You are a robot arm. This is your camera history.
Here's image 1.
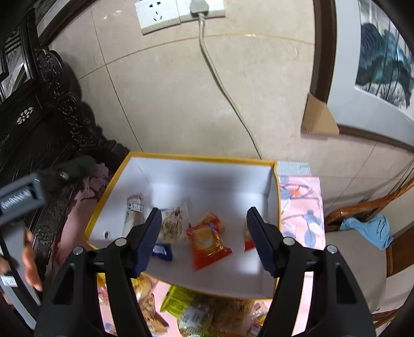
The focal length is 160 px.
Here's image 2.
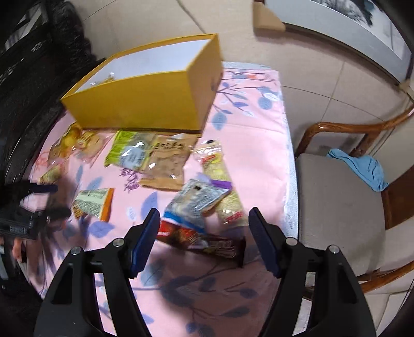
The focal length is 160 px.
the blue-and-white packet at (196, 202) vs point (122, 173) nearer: blue-and-white packet at (196, 202)
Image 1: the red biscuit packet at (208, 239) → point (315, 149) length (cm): 37.8
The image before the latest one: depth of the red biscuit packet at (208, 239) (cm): 24.5
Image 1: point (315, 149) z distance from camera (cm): 37.5
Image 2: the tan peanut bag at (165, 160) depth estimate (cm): 21.4
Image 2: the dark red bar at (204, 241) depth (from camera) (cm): 16.1
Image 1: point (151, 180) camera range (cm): 41.8
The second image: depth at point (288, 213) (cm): 17.3
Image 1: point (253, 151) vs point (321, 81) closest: point (321, 81)
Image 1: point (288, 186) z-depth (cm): 36.7
